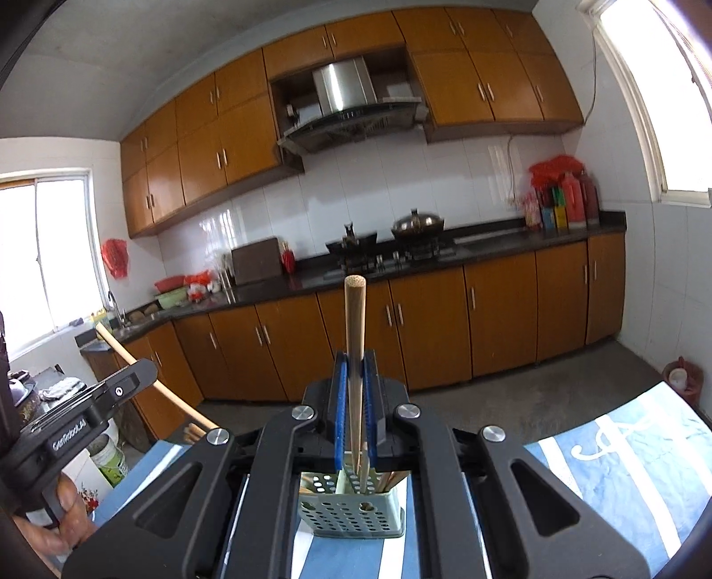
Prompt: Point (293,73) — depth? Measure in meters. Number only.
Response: 1.32

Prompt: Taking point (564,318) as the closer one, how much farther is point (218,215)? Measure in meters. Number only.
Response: 0.77

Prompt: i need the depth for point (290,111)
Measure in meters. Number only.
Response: 1.61

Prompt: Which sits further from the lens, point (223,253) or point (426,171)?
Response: point (223,253)

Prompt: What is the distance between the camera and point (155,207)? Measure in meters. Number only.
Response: 1.67

